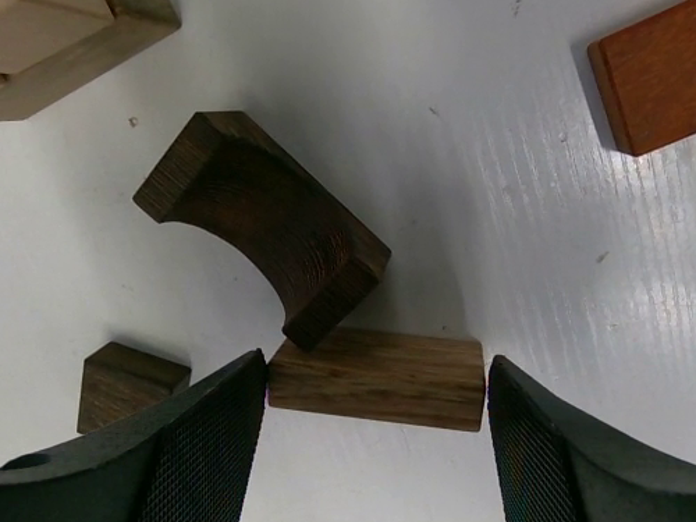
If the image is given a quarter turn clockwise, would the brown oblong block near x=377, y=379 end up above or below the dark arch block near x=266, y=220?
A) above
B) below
B) below
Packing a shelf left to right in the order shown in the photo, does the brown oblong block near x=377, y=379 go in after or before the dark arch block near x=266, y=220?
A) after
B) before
A) after
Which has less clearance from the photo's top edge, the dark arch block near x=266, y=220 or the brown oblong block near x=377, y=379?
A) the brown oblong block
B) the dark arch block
B) the dark arch block
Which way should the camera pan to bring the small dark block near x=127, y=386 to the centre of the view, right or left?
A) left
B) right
A) left
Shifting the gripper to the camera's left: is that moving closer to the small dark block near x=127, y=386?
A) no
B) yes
B) yes
